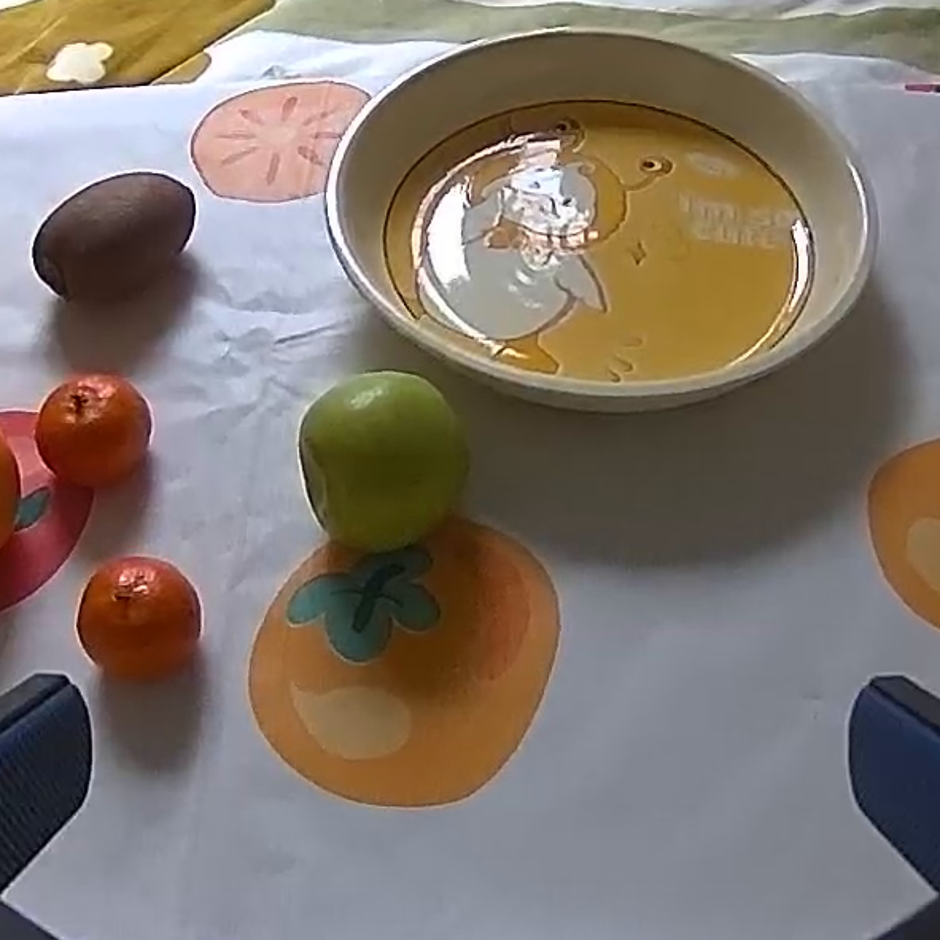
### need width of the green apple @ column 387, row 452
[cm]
5.0

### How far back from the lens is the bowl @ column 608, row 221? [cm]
45.9

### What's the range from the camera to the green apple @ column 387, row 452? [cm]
35.0

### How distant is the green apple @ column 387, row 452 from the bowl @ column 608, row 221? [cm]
16.0

